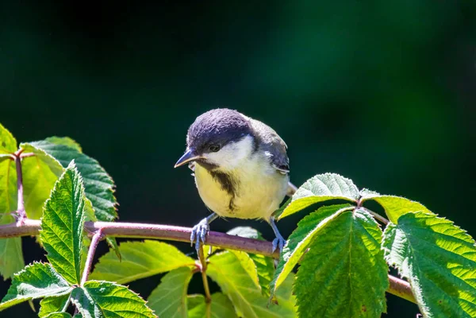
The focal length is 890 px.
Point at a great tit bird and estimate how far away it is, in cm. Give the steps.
Position in the image: (236, 168)
Opposite edges: (213, 110), (273, 250)
Size in the image = sqrt((273 - 213)**2 + (250 - 110)**2) = 152 px
True size ~ 8.5 cm
Distance = focal length * true size / size in the image = 890 * 8.5 / 152 = 49.8 cm
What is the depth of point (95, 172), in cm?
41.7
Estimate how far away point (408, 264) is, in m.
0.307
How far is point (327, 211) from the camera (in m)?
0.325
